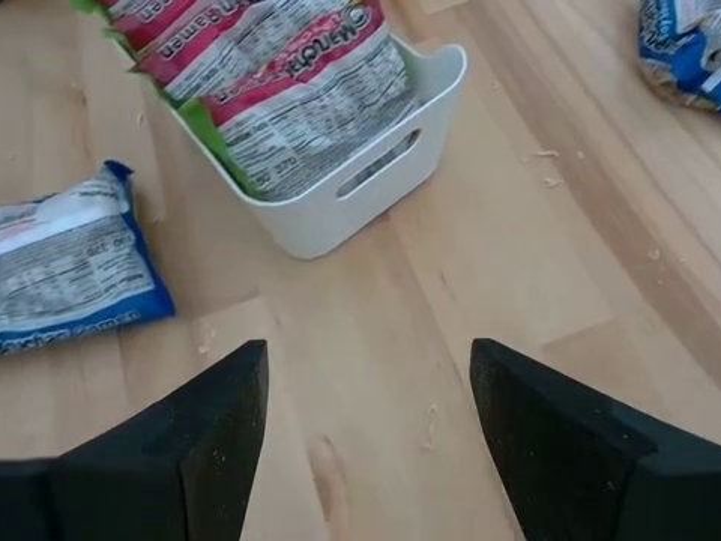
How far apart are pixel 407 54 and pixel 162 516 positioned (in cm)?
28.4

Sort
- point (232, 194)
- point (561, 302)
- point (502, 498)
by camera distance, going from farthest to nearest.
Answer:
point (232, 194) > point (561, 302) > point (502, 498)

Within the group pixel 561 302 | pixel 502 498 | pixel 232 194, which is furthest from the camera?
pixel 232 194

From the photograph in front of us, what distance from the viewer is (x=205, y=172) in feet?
1.098

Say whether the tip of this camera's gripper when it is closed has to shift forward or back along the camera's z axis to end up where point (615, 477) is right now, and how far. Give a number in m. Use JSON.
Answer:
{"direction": "back", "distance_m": 0.046}

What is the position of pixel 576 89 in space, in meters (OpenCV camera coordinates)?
(0.148, -0.125, 0.344)

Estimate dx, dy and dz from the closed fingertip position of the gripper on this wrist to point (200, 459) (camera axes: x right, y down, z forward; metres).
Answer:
(-0.024, 0.006, -0.048)

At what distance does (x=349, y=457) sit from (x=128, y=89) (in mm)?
324

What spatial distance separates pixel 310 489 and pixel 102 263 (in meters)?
0.176

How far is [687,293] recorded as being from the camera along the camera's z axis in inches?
10.97

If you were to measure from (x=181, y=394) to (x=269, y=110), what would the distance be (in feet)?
0.644

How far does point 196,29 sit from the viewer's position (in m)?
0.249

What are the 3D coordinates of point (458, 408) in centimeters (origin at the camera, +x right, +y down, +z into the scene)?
(5.1, 7.2, 25.8)

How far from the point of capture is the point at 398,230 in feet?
1.003

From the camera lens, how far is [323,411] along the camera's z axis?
0.261 meters

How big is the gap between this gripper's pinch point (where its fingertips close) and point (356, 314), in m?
0.174

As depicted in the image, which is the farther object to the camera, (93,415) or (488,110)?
(488,110)

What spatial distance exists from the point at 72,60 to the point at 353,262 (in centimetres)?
30.9

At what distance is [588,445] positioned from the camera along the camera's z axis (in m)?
0.068

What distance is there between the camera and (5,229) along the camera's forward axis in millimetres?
270

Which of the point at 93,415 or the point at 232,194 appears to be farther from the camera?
the point at 232,194

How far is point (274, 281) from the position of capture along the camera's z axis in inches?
11.64

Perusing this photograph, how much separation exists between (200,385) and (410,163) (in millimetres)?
223

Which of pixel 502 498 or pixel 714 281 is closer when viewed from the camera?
pixel 502 498

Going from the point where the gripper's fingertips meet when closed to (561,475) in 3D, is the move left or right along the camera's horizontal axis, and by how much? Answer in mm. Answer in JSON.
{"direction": "right", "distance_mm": 27}

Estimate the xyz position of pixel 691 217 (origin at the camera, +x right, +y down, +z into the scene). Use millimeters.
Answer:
(195, -31, 298)

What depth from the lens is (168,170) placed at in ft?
1.107
